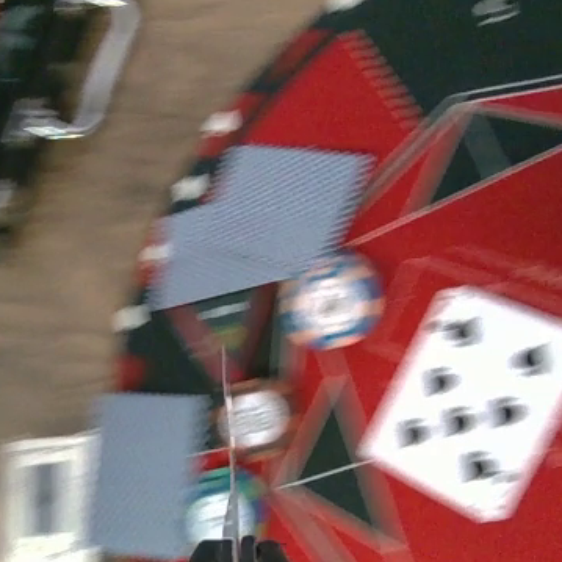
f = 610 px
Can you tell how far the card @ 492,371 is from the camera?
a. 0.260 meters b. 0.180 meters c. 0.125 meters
a
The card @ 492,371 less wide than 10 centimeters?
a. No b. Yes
b
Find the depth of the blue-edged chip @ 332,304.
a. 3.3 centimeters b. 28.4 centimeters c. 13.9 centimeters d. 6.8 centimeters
b
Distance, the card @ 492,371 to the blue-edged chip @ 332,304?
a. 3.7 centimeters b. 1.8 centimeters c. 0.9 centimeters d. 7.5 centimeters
d
